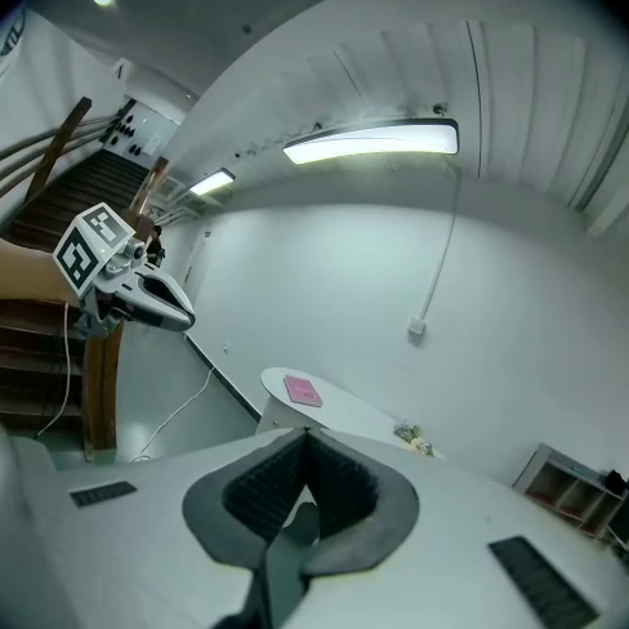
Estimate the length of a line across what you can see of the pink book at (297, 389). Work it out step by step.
Real size ≈ 18.0 cm
Endpoints: (285, 387), (319, 394)
Apparent size = √((319 − 285)² + (394 − 387)²) = 35 px
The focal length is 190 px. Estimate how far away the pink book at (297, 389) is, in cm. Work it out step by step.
Depth = focal length × real size / apparent size = 190 × 18.0 / 35 = 97.7 cm
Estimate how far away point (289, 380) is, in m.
1.015
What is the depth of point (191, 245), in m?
3.119
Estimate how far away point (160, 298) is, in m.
0.232
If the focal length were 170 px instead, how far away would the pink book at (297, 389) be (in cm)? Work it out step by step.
Depth = focal length × real size / apparent size = 170 × 18.0 / 35 = 87.4 cm
